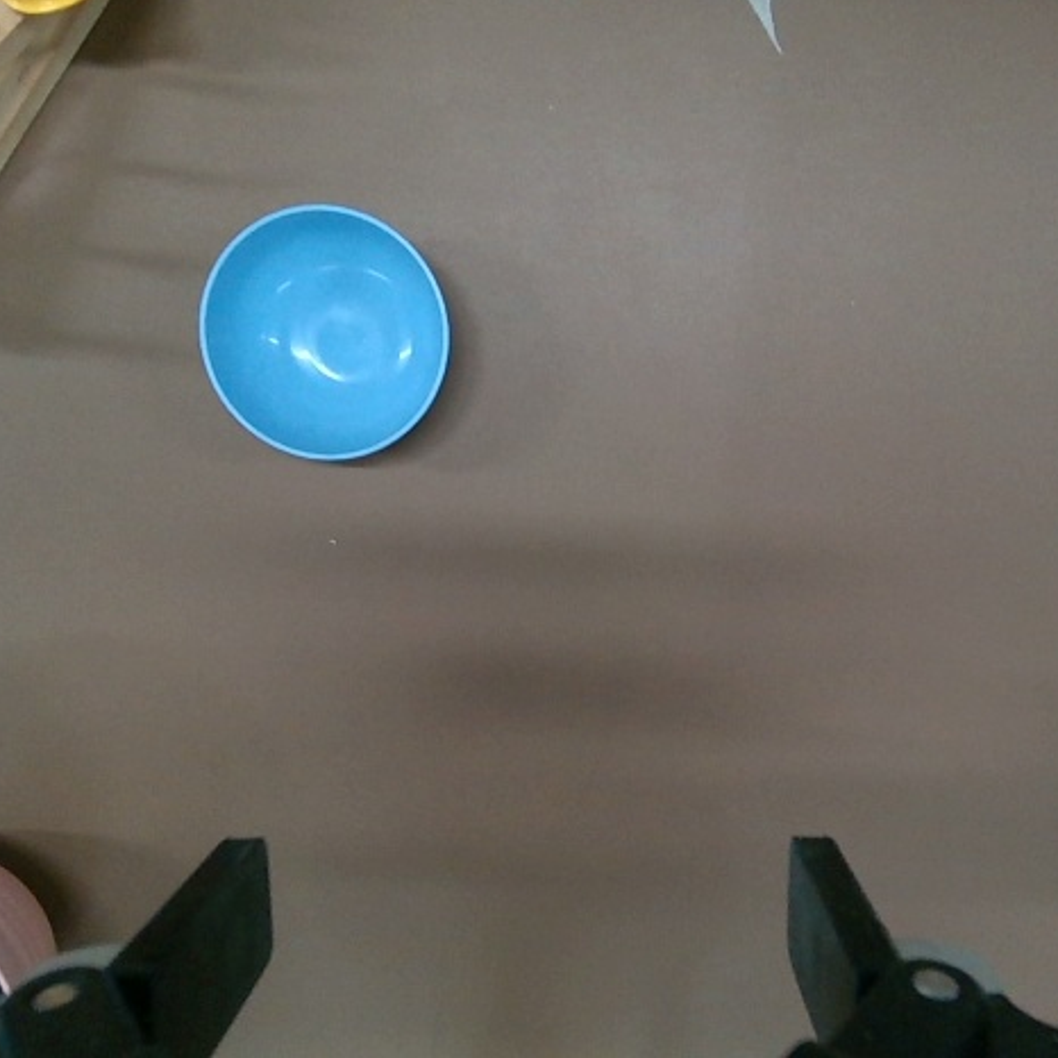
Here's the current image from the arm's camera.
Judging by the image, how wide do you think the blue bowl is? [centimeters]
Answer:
13.3 cm.
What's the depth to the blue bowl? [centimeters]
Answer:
50.8 cm.
